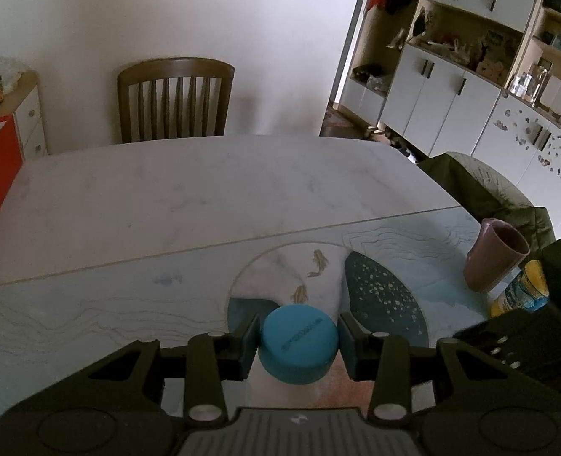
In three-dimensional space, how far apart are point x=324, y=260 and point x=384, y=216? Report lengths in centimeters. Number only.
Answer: 17.0
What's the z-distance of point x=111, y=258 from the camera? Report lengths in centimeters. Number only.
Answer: 34.0
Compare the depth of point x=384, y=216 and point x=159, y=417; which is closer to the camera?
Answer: point x=159, y=417
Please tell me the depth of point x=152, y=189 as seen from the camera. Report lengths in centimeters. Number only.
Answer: 45.1
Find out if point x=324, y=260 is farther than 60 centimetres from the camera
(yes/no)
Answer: No.
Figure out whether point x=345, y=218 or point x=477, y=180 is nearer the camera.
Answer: point x=345, y=218
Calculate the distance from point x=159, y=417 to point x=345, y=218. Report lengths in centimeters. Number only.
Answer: 45.5
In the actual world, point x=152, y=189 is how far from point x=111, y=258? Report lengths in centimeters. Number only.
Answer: 14.5
